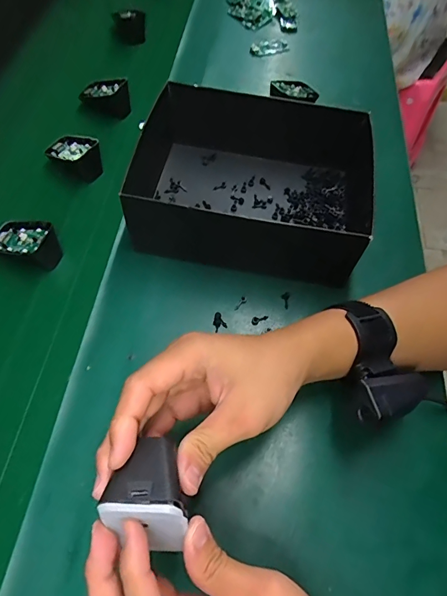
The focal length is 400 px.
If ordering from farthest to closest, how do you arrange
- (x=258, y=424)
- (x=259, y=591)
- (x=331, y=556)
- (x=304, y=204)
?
(x=304, y=204), (x=331, y=556), (x=258, y=424), (x=259, y=591)

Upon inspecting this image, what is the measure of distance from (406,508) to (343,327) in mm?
161

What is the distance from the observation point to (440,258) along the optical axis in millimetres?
1338

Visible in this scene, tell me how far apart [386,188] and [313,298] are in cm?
19.1

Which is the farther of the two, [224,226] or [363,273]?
[363,273]

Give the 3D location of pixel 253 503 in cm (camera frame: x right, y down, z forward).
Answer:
(2.4, 16.5, 31.8)

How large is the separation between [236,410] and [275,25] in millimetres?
758

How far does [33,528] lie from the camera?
0.30m

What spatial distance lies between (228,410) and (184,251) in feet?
0.69

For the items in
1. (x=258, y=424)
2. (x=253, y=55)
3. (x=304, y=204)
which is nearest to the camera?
(x=258, y=424)

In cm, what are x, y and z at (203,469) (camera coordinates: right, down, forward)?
(-1.2, 10.2, 23.6)

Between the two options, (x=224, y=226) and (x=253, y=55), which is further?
(x=253, y=55)

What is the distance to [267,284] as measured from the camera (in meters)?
0.42

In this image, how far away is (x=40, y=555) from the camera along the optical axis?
28.9cm

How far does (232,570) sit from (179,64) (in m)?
0.65

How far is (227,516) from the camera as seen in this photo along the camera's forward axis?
0.31m

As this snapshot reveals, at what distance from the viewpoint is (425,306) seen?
1.061 feet

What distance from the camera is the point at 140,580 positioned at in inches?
7.40

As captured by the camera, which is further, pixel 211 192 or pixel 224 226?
pixel 211 192

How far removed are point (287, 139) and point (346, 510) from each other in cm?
40.3

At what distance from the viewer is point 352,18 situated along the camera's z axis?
2.542 feet

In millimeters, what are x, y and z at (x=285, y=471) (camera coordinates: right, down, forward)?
(52, 145, 331)

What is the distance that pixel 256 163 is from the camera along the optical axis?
20.01 inches
